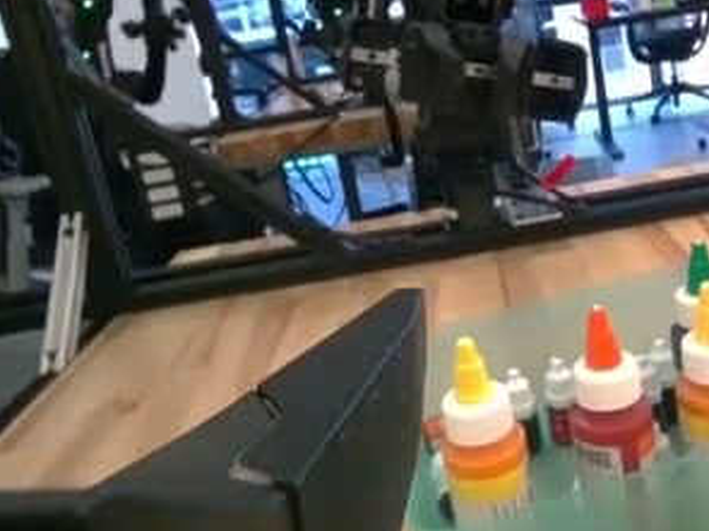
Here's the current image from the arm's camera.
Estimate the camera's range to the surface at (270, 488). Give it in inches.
2.5 inches.
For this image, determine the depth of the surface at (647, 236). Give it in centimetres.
70.5 centimetres.
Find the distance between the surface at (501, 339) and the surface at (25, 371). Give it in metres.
0.452 metres.
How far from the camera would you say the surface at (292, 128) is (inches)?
69.3 inches.
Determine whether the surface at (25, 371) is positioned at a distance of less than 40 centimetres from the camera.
No.
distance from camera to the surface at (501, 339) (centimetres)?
46.2 centimetres.
